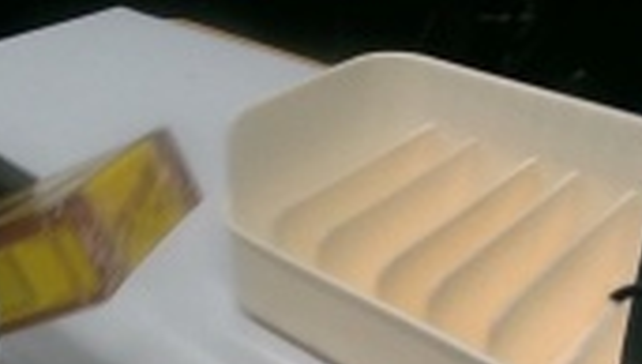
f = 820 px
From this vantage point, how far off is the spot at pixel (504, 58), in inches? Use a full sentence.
Relative to the camera, the spot at pixel (504, 58) sits at a depth of 82 inches.
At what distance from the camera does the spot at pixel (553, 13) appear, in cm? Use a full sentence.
Relative to the camera, the spot at pixel (553, 13) sits at a depth of 222 centimeters.
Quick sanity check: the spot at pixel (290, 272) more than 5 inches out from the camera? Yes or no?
Yes
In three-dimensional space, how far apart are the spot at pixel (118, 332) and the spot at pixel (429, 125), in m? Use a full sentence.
Measured point to point, the spot at pixel (118, 332) and the spot at pixel (429, 125) are 0.19 meters apart.
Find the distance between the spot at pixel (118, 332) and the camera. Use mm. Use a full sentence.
Measured from the camera, the spot at pixel (118, 332) is 360 millimeters away.
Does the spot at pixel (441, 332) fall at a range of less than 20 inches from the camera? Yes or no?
Yes
